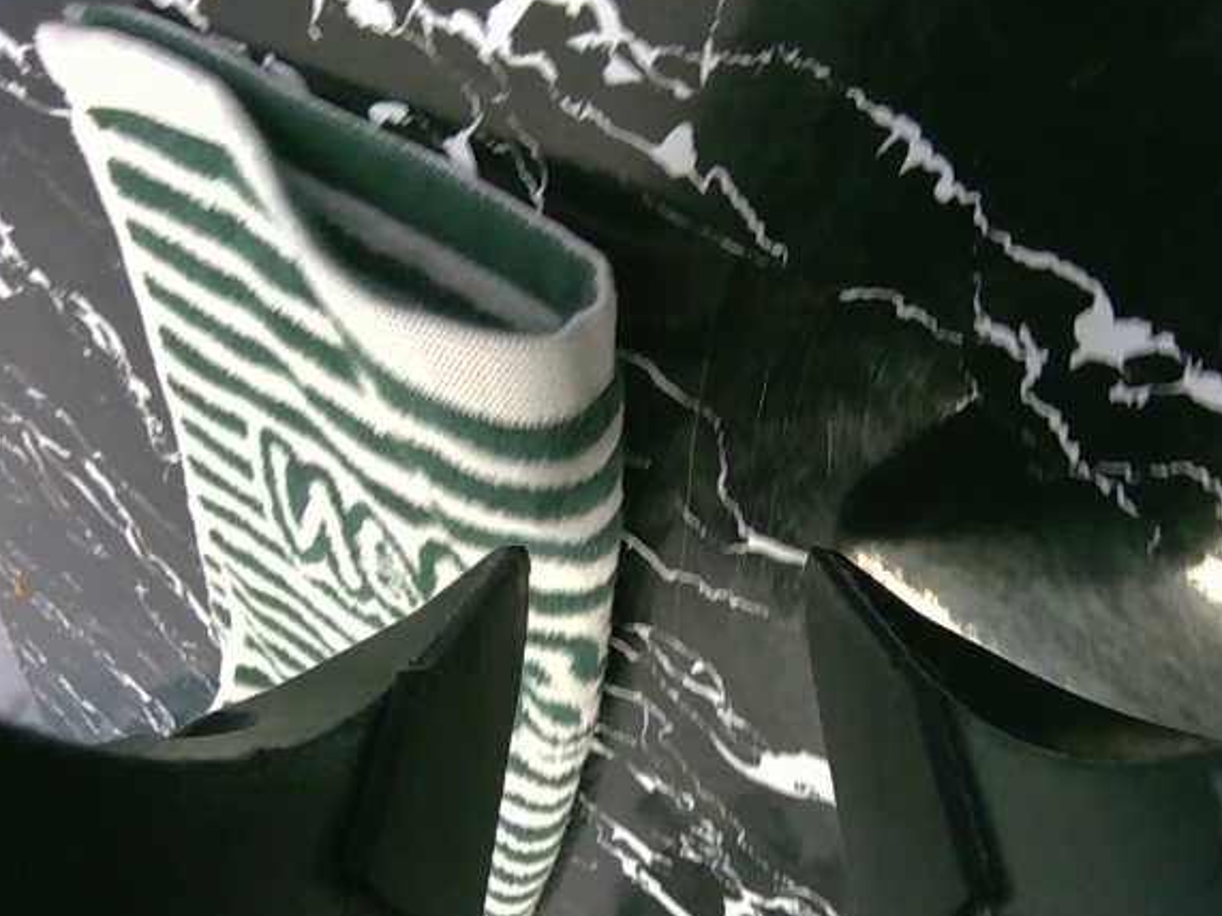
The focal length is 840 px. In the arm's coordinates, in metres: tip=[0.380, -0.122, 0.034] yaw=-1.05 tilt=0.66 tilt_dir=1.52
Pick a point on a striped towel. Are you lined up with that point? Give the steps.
Striped towel: at (382, 343)
Where the gripper would land if lowered vertically: (729, 508)
Error right in the image: about -0.046 m
Error up in the image: about 0.038 m
Image right, in the arm's axes = (cos(yaw), sin(yaw)) = (cos(-1.05), sin(-1.05)) = (0.498, -0.867)
Image up, in the arm's axes = (-sin(yaw), cos(yaw)) = (0.867, 0.498)
Move = error right * image right + error up * image up = -0.046 * (0.498, -0.867) + 0.038 * (0.867, 0.498) = (0.010, 0.059) m
Goal = tip + move = (0.380, -0.122) + (0.010, 0.059) = (0.390, -0.063) m
Length of the move = sqrt(0.010^2 + 0.059^2) = 0.060 m
Lined up (within 0.02 m)? 0.060 >= 0.02, so no
